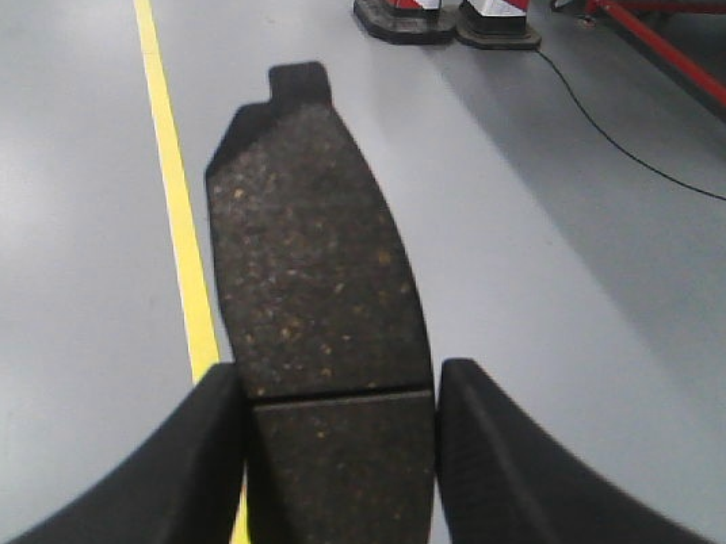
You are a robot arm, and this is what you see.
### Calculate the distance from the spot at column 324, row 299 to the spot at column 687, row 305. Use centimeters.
About 180.1 centimeters

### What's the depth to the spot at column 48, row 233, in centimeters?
About 155.0 centimeters

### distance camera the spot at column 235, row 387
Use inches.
About 4.2 inches

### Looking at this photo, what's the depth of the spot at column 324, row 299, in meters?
About 0.108 meters

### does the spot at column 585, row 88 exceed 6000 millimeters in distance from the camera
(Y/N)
N

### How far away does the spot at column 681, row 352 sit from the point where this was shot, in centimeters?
About 159.4 centimeters

